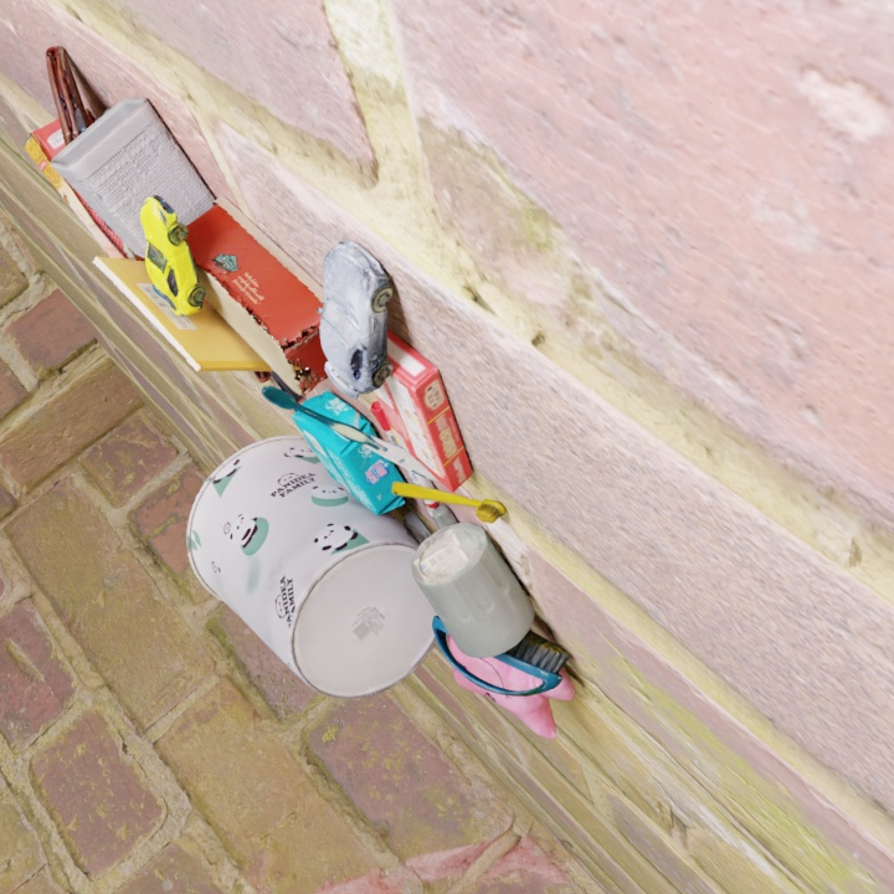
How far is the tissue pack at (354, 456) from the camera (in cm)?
117.5
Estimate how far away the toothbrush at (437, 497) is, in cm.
101.4
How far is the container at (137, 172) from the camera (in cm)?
99.5
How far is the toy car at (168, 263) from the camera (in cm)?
93.0
